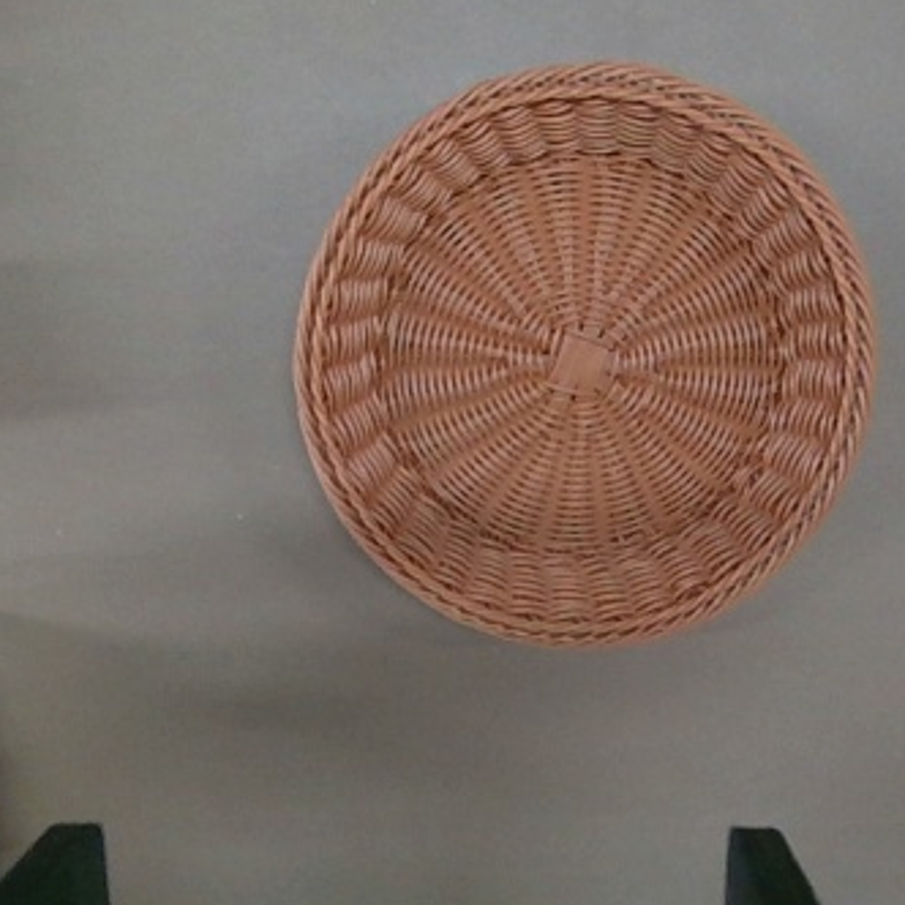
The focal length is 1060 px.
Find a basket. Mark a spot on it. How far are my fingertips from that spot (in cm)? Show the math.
Where the fingertips would meet: at (425, 843), depth ~ 16.3 cm
Basket: at (584, 333), depth ~ 57.0 cm
Ahead = object depth - fingertip depth = 57.0 - 16.3 = 40.7 cm
Right of the fingertips ~ 5.6 cm
Down from the fingertips ~ -14.5 cm
Total distance = sqrt(ahead**2 + right**2 + down**2) = sqrt(40.7**2 + 5.6**2 + (-14.5)**2) = 43.6 cm
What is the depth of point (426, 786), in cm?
64.0
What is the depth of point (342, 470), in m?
0.548
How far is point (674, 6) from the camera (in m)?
0.549
